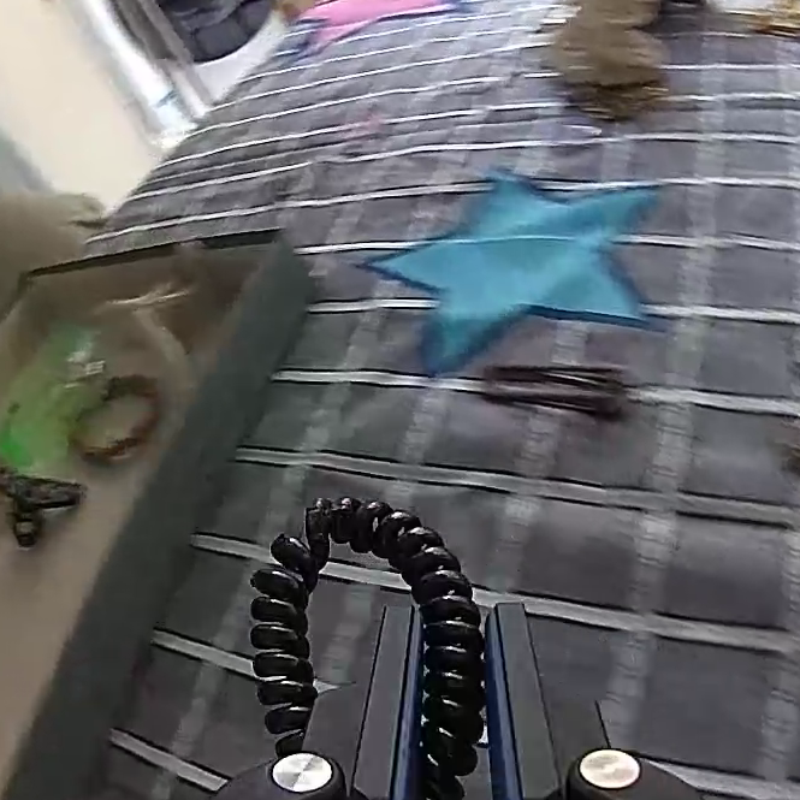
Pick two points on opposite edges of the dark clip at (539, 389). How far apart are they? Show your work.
Real span: about 5.3 cm
Endpoints: (479, 386), (630, 394)
Span in pixels = sqrt((630 - 479)^2 + (394 - 386)^2) = 151 px
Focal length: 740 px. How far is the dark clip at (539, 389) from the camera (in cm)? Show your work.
Depth = focal length * real span / span in pixels = 740 * 5.3 / 151 = 26.0 cm
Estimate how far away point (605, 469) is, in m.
0.22
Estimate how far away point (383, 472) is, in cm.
25.3
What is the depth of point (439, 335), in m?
0.28
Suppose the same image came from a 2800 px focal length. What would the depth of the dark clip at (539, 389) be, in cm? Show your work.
Depth = focal length * real span / span in pixels = 2800 * 5.3 / 151 = 98.3 cm
